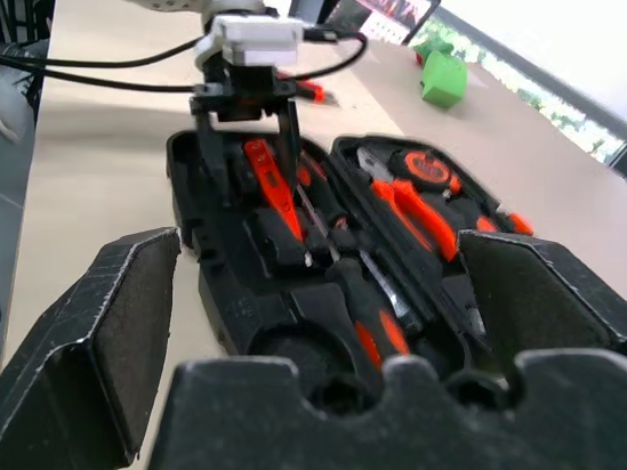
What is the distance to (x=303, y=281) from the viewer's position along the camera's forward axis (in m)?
0.29

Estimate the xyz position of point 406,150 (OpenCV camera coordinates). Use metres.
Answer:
(0.092, -0.086, 0.457)

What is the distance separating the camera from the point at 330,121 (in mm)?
512

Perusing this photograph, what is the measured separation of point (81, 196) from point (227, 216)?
3.85 inches

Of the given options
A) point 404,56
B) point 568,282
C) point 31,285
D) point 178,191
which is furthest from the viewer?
point 404,56

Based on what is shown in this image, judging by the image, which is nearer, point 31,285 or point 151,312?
point 151,312

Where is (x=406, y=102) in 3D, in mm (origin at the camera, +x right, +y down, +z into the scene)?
(130, -190, 646)

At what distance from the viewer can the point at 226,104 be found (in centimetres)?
32.1

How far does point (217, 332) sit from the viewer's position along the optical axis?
0.25 meters

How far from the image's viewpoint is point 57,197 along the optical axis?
284mm

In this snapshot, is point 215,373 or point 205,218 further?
point 205,218

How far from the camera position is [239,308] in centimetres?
24.9

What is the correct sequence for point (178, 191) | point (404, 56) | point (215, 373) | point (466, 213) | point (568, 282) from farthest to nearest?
point (404, 56) > point (466, 213) > point (178, 191) > point (568, 282) > point (215, 373)

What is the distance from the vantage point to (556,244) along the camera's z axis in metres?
0.08

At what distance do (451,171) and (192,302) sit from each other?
299 millimetres

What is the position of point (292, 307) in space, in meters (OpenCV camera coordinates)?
(-0.012, 0.042, 0.265)

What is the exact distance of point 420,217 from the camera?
14.91 inches

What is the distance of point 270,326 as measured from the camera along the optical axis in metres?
0.25

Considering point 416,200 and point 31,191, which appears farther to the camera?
point 416,200

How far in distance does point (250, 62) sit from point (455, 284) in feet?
0.67

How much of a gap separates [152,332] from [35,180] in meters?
0.27

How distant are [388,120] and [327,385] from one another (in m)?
0.55

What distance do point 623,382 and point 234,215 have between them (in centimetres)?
28.6
